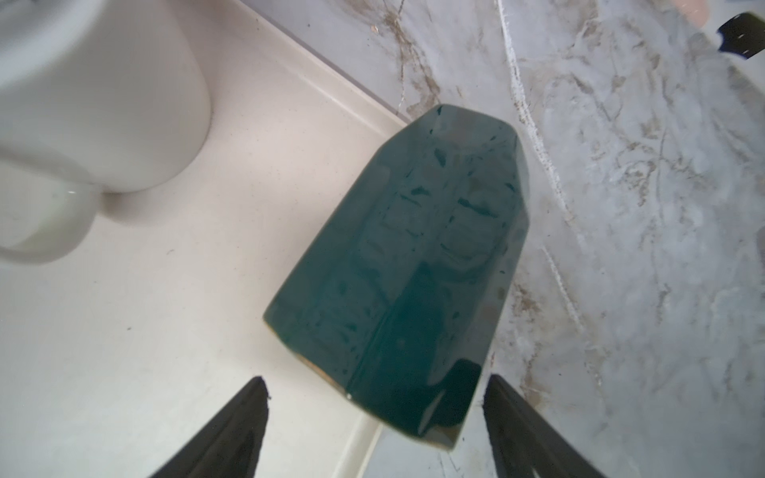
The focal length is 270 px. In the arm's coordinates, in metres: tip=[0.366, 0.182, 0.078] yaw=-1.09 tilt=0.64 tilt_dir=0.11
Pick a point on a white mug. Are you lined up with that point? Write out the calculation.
White mug: pixel (104, 95)
Where the gripper would land if it went straight down: (351, 347)
Offset right in the picture: about -0.084 m
Offset up in the picture: about 0.085 m
Picture right, in the arm's axes = (cos(yaw), sin(yaw)) = (cos(-1.09), sin(-1.09)) = (0.462, -0.887)
Picture up, in the arm's axes = (-sin(yaw), cos(yaw)) = (0.887, 0.462)
Move = offset right * picture right + offset up * picture up = -0.084 * (0.462, -0.887) + 0.085 * (0.887, 0.462) = (0.037, 0.114) m
Target = tip + move = (0.366, 0.182) + (0.037, 0.114) = (0.403, 0.296) m
Length of the move = sqrt(0.037^2 + 0.114^2) = 0.120 m
Lined up (within 0.02 m)? 0.120 >= 0.02, so no
